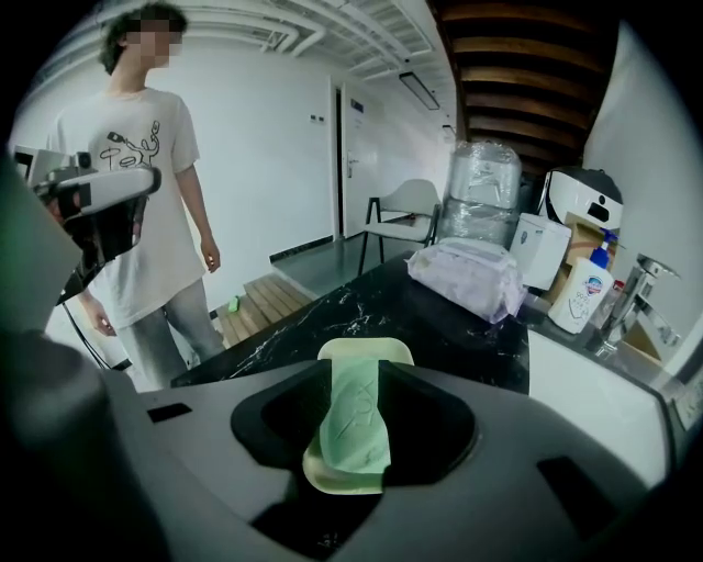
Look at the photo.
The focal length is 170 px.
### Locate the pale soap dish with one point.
(364, 352)

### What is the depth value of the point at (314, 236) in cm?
around 200.6 cm

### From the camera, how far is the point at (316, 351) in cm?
around 16.4 cm

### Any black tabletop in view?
yes

